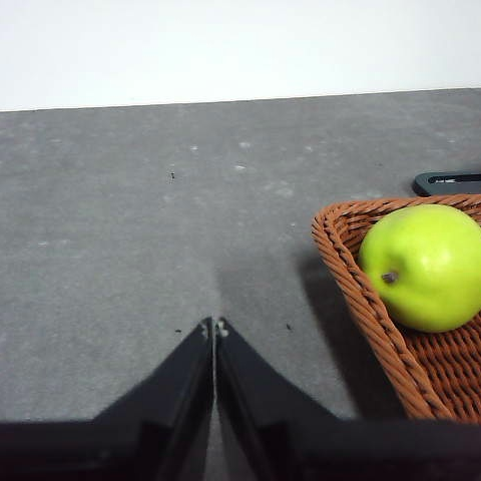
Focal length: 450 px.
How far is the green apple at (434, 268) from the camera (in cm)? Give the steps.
Actual size ≈ 7.2 cm
Endpoints: (393, 210), (470, 319)
Size in the image = √((470 − 393)² + (319 − 210)²) = 133 px
Distance from the camera = focal length × actual size / size in the image = 450 × 7.2 / 133 = 24.4 cm
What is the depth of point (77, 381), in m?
0.270
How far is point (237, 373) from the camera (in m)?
0.096
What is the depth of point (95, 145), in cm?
58.7
